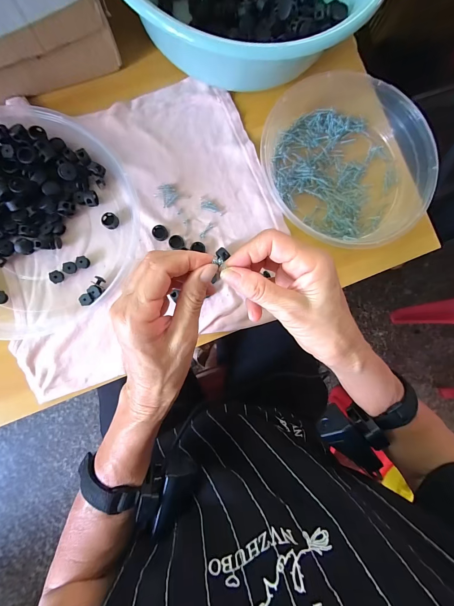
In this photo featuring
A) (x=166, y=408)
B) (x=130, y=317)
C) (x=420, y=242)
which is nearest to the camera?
(x=130, y=317)

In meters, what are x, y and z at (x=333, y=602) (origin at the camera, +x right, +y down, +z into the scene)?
(0.060, 0.169, 0.155)

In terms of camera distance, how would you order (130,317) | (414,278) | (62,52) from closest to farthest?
(130,317) < (62,52) < (414,278)

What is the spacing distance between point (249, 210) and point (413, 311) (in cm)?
75.6

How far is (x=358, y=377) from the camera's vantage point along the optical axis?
0.229 meters

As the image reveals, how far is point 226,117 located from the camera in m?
0.336

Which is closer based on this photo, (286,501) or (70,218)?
(286,501)

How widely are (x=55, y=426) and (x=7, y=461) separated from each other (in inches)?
5.72

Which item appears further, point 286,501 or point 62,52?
point 62,52

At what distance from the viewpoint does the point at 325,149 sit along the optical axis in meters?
0.347

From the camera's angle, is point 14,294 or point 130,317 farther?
point 14,294

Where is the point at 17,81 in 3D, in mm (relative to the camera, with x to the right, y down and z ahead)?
(-227, -240, 299)

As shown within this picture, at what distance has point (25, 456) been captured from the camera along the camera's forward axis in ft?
2.515

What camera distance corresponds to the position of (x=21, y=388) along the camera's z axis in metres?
0.300

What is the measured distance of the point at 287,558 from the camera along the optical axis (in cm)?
17.8

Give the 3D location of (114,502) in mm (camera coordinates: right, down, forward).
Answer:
(-97, 171, 237)

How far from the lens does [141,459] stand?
0.783ft

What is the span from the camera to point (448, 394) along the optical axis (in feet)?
2.948

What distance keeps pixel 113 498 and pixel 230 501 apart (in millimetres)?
100

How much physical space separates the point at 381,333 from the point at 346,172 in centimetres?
70.8

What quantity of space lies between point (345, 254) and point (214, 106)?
24.4cm

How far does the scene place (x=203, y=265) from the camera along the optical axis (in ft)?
0.676

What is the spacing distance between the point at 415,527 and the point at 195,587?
0.173m
